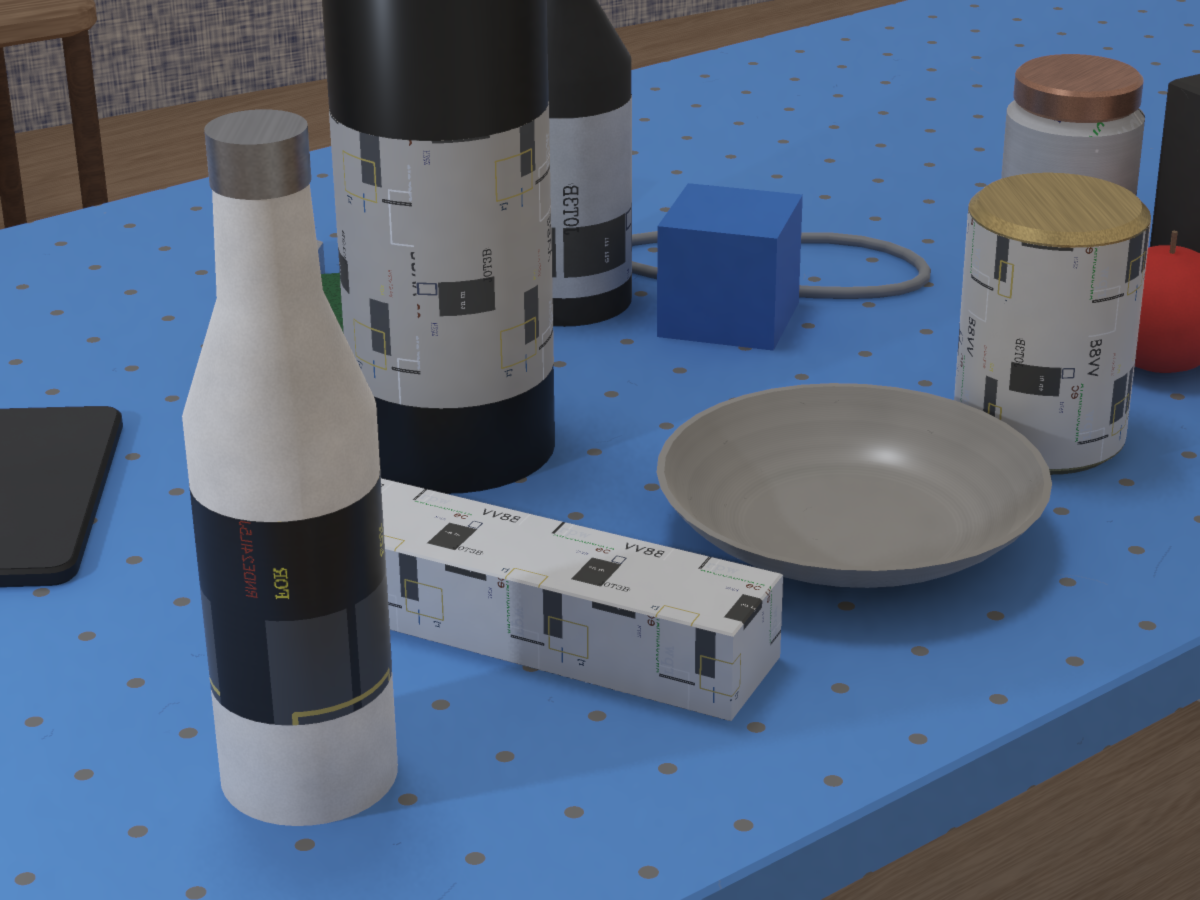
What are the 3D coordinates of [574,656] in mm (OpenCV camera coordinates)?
(-9, 74, 813)

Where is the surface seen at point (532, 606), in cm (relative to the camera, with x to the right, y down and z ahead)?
(-2.4, 5.6, 81.2)

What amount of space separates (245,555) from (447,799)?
0.118 meters

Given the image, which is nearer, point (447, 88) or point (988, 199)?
point (447, 88)

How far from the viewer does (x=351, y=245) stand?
2.983 feet

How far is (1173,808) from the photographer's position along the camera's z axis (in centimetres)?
188.9

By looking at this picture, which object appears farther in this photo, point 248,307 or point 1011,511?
point 1011,511

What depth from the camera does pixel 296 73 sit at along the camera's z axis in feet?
11.642

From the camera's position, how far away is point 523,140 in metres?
0.887

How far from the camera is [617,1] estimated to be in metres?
3.780

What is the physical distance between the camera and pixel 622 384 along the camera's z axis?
103.1 cm

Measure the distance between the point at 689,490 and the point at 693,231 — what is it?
18.1 centimetres

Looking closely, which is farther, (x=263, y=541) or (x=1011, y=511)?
(x=1011, y=511)

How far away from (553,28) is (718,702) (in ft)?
1.225

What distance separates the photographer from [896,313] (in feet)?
3.602

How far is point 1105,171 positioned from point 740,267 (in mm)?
174

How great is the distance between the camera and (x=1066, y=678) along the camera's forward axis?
817 millimetres
